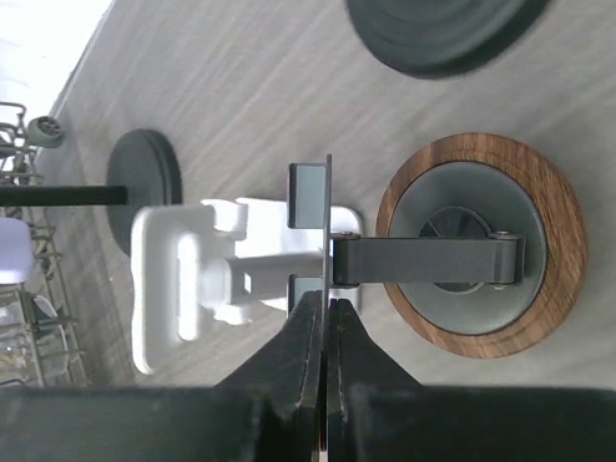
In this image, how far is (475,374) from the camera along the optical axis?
0.218 meters

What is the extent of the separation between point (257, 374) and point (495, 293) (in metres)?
0.126

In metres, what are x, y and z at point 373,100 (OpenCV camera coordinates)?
(0.034, -0.068, 0.256)

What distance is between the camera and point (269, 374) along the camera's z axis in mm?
84

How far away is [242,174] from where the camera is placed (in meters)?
0.337

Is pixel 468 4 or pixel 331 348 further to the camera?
pixel 468 4

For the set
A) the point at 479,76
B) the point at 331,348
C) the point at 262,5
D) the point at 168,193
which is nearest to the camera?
the point at 331,348

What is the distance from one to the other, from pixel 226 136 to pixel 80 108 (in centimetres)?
26.6

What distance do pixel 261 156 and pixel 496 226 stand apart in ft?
0.586

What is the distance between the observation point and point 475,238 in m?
0.170

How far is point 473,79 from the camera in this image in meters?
0.216

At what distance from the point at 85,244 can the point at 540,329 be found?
48.7 cm

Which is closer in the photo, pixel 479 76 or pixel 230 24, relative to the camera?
pixel 479 76

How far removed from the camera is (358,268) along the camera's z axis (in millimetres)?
162

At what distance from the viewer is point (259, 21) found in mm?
320

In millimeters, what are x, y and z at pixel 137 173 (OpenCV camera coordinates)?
(-138, -46, 405)

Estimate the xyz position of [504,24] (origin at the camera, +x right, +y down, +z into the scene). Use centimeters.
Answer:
(7.9, -8.3, 19.3)

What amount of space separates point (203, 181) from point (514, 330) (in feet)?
0.844

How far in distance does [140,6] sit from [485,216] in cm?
37.3

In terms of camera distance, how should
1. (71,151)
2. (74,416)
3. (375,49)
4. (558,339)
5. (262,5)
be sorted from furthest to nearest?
(71,151) > (262,5) > (375,49) > (558,339) > (74,416)

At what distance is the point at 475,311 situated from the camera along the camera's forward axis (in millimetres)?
188

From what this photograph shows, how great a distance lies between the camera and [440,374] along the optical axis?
231 millimetres
